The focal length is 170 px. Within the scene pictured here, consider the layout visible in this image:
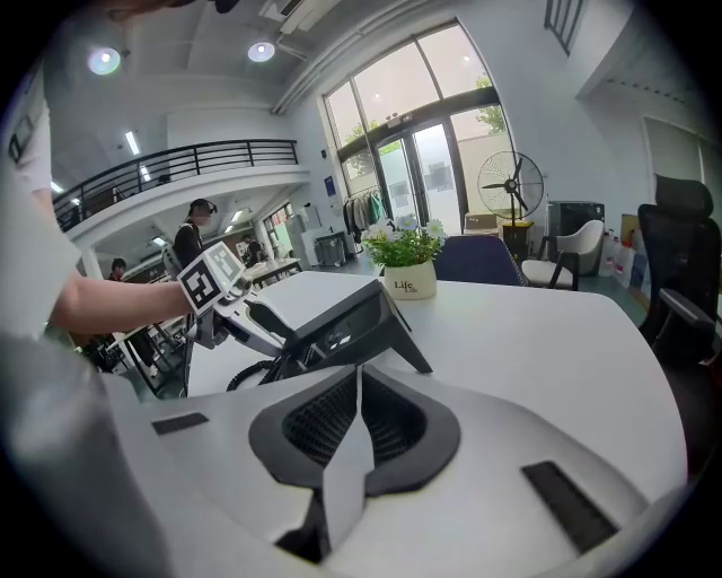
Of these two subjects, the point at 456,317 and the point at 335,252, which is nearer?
the point at 456,317

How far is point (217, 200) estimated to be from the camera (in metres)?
3.049

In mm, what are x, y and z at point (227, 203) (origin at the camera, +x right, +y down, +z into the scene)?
(-3485, -2060, 3482)

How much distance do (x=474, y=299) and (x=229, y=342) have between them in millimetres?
591

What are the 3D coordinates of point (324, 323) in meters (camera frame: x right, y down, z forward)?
(-0.053, 0.055, 0.229)

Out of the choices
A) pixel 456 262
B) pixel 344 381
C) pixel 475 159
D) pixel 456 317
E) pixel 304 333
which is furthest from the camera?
pixel 475 159

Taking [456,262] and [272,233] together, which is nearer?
[456,262]

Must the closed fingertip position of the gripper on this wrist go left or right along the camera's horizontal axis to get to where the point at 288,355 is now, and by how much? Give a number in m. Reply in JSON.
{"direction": "left", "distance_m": 0.104}

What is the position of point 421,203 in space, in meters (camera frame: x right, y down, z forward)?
(1.156, -1.563, 3.064)

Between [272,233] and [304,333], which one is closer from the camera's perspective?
[304,333]

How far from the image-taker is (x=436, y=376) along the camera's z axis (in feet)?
0.608

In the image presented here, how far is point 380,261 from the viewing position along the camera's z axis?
35.5cm

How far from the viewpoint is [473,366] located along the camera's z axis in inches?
7.08

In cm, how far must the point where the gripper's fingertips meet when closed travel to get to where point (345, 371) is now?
1.2

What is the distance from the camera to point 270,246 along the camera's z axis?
5.323 m

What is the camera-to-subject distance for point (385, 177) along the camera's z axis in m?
3.259

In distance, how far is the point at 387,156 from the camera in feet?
9.882

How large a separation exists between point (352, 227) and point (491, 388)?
3.723 metres

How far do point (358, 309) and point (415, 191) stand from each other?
11.448 feet

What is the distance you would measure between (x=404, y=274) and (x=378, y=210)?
3.204 meters

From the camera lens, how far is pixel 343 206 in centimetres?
376.4

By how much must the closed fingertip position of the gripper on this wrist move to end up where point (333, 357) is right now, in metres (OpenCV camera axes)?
(-0.023, 0.024, 0.061)

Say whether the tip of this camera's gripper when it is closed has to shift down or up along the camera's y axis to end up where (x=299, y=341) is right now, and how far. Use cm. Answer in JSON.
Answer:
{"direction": "down", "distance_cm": 3.1}

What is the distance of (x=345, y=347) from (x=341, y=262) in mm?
3909

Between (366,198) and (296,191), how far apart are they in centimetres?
260.3

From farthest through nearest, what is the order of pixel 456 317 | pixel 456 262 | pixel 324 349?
pixel 456 262, pixel 456 317, pixel 324 349

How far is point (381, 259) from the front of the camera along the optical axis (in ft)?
1.163
